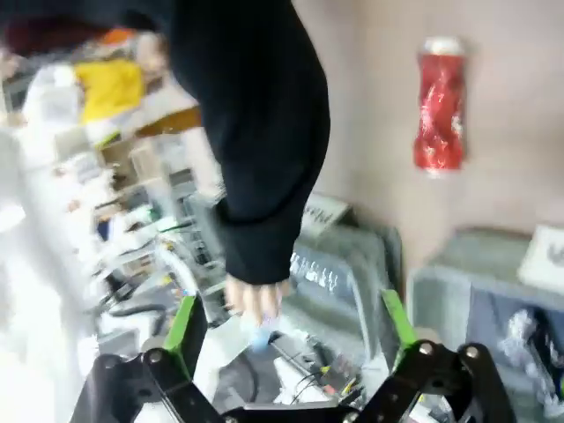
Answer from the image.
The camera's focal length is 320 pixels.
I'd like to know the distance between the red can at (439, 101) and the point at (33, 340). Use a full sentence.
Measured in 3D, the distance from the red can at (439, 101) to the point at (33, 340) is 4128mm.
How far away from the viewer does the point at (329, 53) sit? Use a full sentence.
The distance from the camera to the point at (329, 53) comes out to 377mm.
